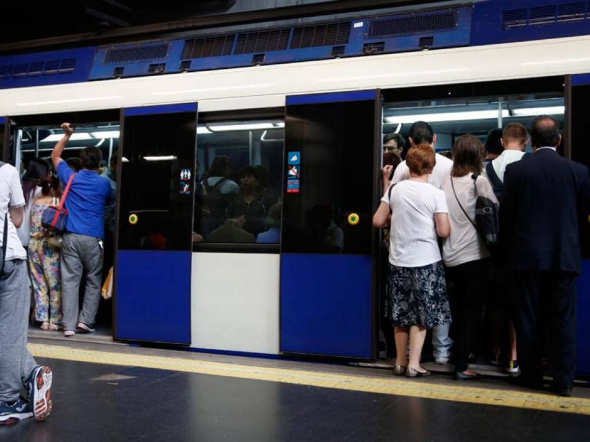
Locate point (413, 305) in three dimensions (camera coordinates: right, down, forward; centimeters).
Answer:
(81, 58, 478)

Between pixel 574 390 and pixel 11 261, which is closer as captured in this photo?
pixel 11 261

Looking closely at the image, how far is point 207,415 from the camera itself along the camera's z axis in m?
3.81

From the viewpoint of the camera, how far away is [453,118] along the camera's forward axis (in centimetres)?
568

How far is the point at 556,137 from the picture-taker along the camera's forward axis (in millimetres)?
4463

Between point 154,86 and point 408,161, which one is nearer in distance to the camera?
point 408,161

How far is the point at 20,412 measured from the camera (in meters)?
3.67

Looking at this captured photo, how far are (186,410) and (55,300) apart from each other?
319 centimetres

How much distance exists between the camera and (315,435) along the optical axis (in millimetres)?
3455

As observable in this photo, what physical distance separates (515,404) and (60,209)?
432 cm

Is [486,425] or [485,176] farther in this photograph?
[485,176]

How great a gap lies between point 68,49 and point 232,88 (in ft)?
6.43

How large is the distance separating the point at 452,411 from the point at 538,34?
2582 millimetres

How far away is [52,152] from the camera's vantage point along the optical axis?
6.59 m

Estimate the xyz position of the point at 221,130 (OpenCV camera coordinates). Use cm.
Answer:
(-59, -73, 562)

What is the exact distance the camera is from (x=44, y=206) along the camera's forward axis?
6570 mm

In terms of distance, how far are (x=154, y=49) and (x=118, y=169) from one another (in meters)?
1.10

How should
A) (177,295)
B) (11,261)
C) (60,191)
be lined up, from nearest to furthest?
(11,261), (177,295), (60,191)

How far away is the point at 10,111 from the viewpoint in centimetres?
646

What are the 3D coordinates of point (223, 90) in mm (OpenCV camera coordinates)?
(-578, -1058, 5589)

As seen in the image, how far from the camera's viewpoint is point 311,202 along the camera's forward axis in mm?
5214

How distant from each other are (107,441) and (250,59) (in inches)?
130

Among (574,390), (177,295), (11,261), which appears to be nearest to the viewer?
(11,261)
